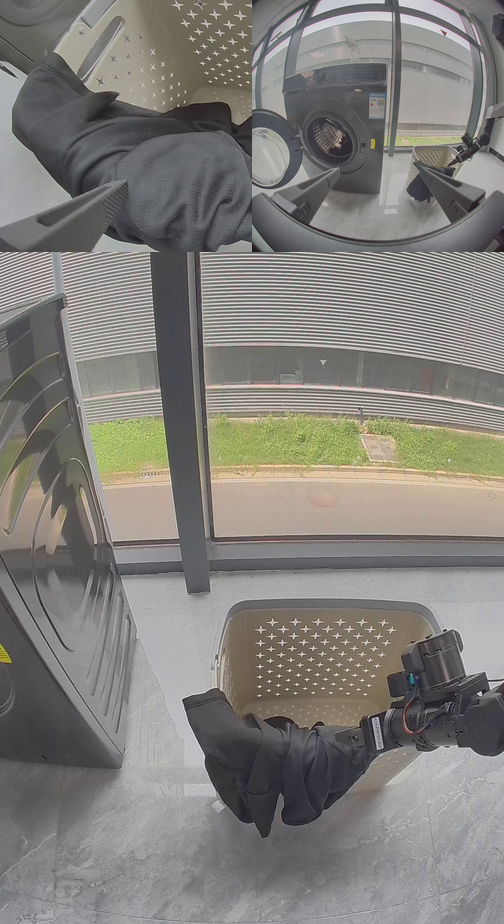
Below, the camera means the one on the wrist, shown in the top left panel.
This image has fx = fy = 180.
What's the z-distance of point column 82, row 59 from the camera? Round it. approx. 10 inches
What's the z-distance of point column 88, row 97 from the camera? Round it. approx. 8 inches
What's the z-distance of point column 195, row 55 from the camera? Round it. approx. 13 inches
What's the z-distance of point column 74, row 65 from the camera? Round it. approx. 9 inches
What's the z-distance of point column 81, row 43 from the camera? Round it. approx. 9 inches
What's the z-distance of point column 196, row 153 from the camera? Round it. approx. 5 inches
